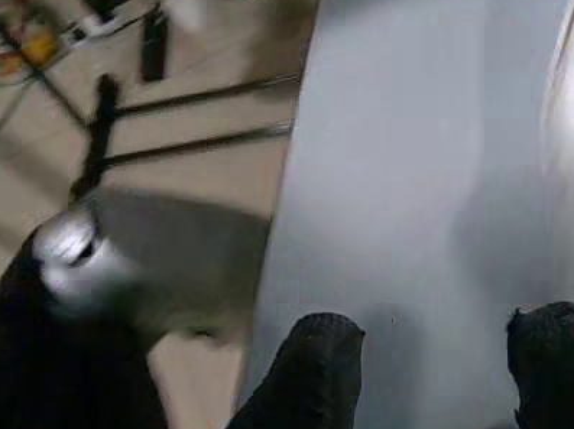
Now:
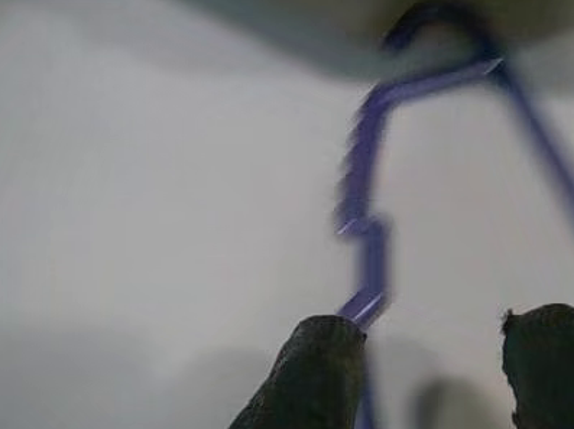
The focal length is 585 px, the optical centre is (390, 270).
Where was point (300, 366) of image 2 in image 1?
on the gripper
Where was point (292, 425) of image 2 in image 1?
on the gripper
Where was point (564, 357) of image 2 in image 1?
on the gripper
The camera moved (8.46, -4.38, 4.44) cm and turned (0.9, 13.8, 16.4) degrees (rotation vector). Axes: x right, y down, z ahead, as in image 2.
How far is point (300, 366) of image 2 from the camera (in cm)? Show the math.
In image 1: it moves with the camera, so can't triangulate
Depth ≈ 8.1 cm
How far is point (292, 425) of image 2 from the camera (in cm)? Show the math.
In image 1: it moves with the camera, so can't triangulate
Depth ≈ 6.8 cm
